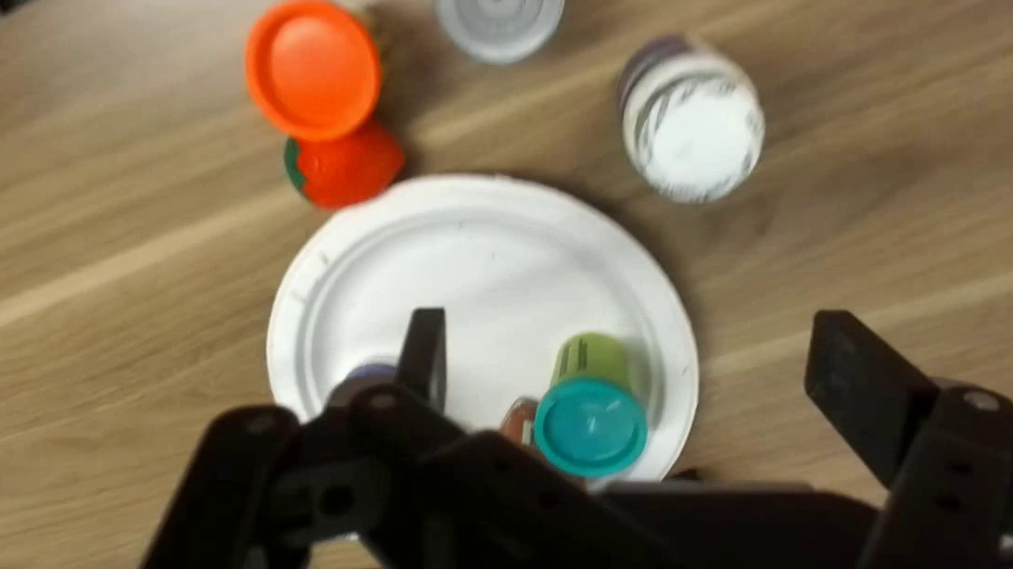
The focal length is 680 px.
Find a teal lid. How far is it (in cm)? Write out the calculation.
Pixel: (591, 419)
Endpoints: (536, 417), (645, 439)
Apparent size = sqrt((645 - 536)^2 + (439 - 417)^2) = 111 px
Actual size: about 5.0 cm
Depth = focal length * actual size / apparent size = 680 * 5.0 / 111 = 30.6 cm
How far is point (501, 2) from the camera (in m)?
0.228
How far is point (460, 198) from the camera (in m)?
0.307
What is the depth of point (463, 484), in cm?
8.8
